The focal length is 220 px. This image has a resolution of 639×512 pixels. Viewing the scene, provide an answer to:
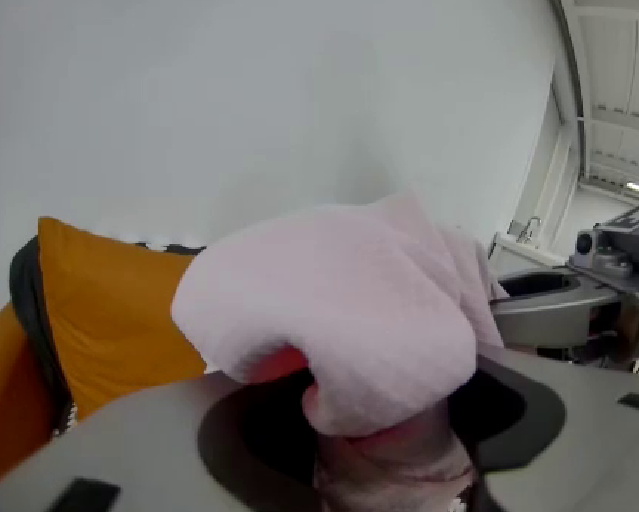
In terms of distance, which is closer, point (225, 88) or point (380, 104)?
point (225, 88)

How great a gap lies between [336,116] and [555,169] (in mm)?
3357

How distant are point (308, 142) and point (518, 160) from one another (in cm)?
142.1

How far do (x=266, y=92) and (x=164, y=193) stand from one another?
29.5cm

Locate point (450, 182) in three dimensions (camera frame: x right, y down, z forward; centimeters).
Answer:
(53.0, -30.3, 78.4)

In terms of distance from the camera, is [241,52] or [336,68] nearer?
[241,52]

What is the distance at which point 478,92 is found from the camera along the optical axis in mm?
640

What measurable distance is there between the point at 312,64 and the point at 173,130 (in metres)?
0.332

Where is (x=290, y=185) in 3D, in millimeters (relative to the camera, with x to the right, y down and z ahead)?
(-73, -169, 532)

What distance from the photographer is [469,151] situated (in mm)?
760

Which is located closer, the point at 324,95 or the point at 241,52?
the point at 241,52

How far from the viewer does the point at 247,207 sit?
512 mm

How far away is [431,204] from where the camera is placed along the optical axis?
78.3cm

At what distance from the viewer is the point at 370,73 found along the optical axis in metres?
0.473

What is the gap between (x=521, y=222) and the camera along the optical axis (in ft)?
6.308

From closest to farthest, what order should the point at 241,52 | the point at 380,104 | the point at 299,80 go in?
the point at 241,52
the point at 299,80
the point at 380,104

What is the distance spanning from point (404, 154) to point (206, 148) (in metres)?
0.553

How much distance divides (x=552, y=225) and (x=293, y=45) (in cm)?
393.9

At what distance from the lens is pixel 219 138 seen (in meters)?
0.424

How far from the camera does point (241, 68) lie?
37.6cm

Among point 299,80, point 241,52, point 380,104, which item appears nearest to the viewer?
point 241,52

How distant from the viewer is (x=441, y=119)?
62.8 centimetres

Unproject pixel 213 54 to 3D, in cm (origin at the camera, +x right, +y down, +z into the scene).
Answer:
(-23.2, -38.9, 34.1)
